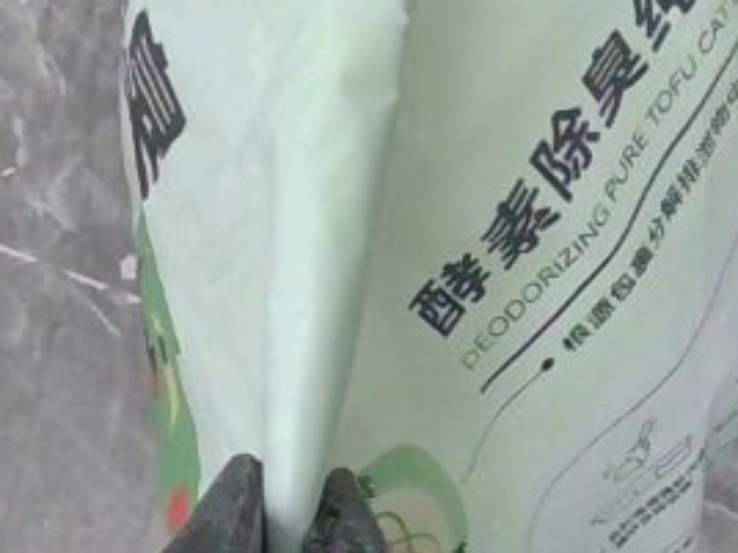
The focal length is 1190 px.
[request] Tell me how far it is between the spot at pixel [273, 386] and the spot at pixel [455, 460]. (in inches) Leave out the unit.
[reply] 2.2
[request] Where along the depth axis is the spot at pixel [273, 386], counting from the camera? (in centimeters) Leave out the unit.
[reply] 12.9
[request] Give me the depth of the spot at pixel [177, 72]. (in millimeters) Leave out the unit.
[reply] 146
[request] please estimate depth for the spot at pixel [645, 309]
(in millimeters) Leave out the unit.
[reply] 194
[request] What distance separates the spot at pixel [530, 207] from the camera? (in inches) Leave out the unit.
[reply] 6.6
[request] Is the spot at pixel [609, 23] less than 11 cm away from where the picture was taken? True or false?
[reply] false
